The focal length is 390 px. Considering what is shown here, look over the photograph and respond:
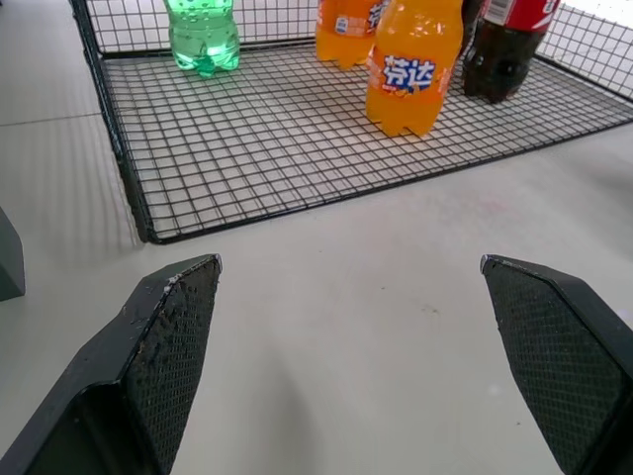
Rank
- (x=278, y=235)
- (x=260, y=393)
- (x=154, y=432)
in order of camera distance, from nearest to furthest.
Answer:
(x=154, y=432), (x=260, y=393), (x=278, y=235)

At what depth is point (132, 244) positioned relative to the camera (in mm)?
204

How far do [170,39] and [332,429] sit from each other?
0.33 m

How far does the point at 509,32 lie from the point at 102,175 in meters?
0.33

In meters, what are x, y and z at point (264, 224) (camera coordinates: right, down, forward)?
(-0.030, -0.009, 0.223)

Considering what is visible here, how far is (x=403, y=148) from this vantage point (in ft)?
0.97

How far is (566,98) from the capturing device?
0.39m

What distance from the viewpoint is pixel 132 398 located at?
5.8 centimetres

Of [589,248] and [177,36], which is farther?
[177,36]

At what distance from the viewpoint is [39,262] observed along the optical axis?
190mm

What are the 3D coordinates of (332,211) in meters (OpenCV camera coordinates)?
(0.009, -0.017, 0.236)

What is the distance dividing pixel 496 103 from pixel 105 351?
393mm

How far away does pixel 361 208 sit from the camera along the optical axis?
240mm

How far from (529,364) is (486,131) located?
290 millimetres

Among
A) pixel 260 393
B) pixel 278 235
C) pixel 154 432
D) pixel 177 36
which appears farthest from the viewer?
pixel 177 36

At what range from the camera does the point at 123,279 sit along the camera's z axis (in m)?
0.19

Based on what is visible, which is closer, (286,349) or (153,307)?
(153,307)

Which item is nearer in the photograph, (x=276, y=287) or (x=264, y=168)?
(x=276, y=287)

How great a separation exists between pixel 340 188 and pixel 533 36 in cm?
22.5

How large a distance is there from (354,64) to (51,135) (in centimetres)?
27.5

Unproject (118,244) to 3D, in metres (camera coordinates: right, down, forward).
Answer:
(-0.104, 0.003, 0.203)

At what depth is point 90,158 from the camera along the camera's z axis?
0.25m

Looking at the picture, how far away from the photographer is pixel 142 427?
0.06 meters
